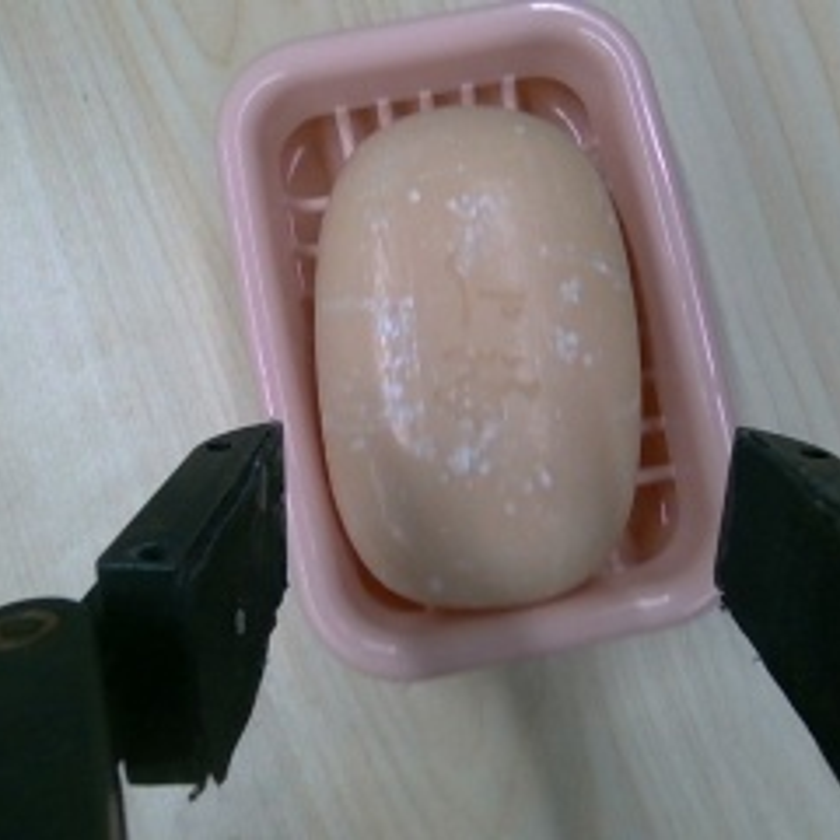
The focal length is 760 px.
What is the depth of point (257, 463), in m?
0.08
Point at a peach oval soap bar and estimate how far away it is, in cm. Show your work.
Location: (477, 365)
Opposite edges: (477, 110), (477, 607)
Size in pixels = 607 - 110 = 497 px
True size ~ 8.8 cm
Depth = focal length * true size / size in pixels = 760 * 8.8 / 497 = 13.5 cm
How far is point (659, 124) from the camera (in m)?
0.14
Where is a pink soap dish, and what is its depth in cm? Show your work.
Location: (540, 61)
Opposite edges: (260, 376), (701, 299)
Size in pixels = sqrt((701 - 260)**2 + (376 - 299)**2) = 448 px
True size ~ 8.3 cm
Depth = focal length * true size / size in pixels = 760 * 8.3 / 448 = 14.1 cm
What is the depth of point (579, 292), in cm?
13.1
